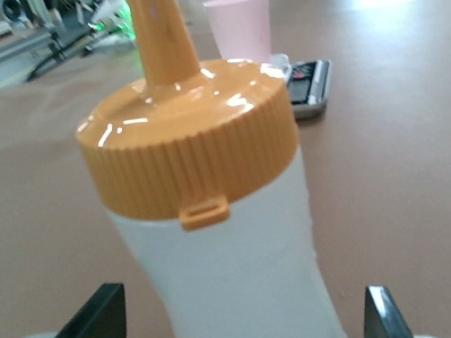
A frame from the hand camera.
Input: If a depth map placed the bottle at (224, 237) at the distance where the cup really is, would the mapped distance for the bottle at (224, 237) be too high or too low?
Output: Too high
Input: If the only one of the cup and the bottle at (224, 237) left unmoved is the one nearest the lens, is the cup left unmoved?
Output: No
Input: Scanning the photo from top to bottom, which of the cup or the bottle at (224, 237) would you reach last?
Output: The bottle
